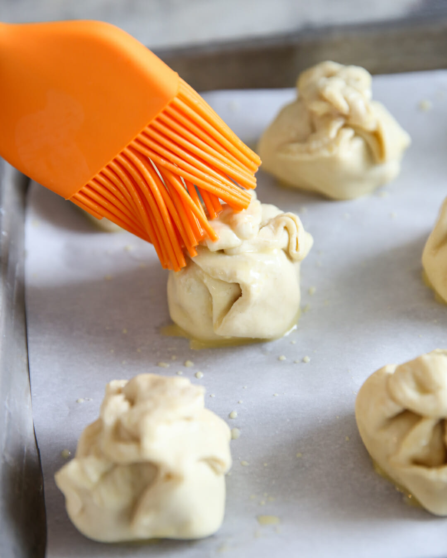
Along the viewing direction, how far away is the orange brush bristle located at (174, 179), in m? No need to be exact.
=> Its depth is about 0.25 m.
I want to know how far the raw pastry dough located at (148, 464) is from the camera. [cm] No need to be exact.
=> Estimated at 22 cm.
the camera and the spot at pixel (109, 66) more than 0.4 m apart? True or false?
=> False
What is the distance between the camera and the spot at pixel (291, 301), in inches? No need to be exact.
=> Depth: 10 in.
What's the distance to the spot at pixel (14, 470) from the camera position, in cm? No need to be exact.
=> Estimated at 23 cm.
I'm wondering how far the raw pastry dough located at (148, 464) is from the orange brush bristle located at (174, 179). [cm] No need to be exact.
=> They're about 8 cm apart.
